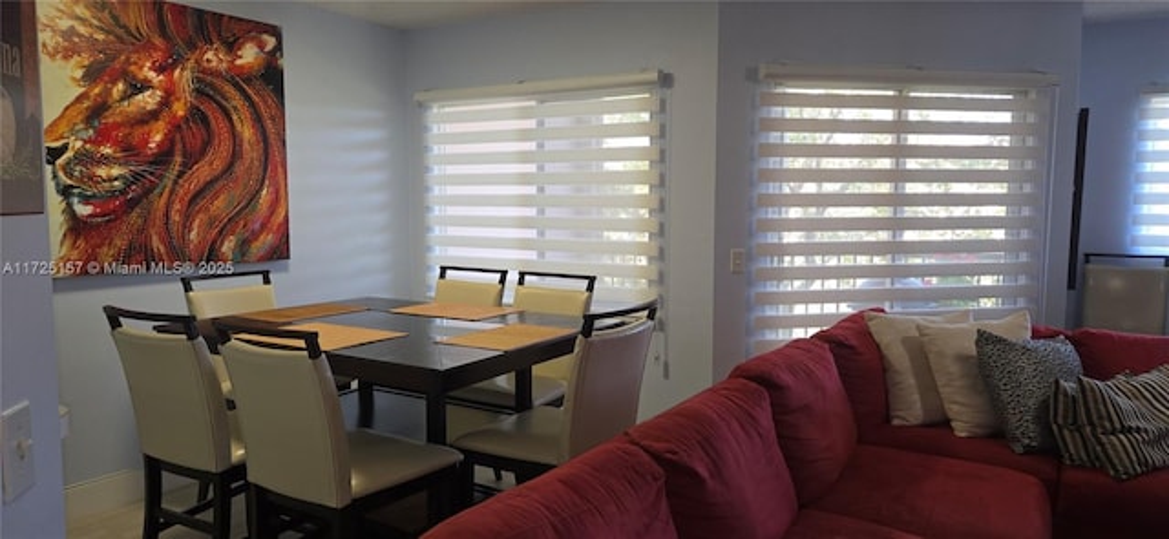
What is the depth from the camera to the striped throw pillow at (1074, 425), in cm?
236.9
